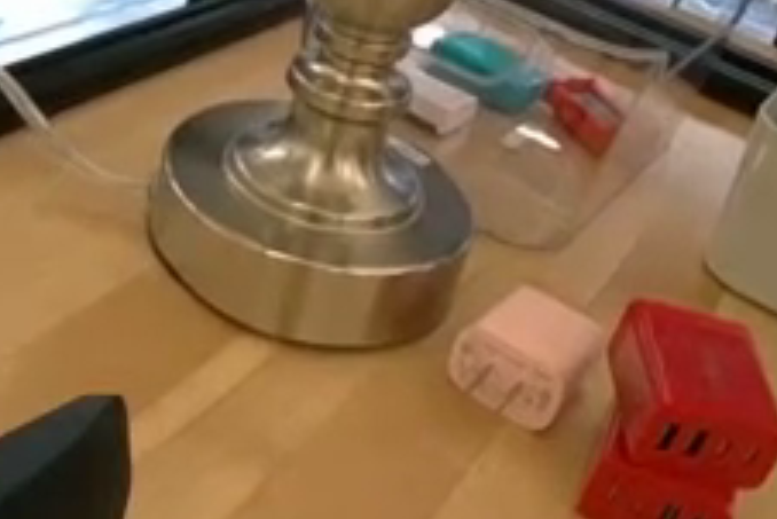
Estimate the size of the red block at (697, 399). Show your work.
Physical size ≈ 6.5 cm
Edges: (674, 307), (720, 490)
Size in pixels = √((720 - 674)² + (490 - 307)²) = 189 px
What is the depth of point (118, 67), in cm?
54.1
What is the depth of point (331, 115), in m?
0.409
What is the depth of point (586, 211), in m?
0.554
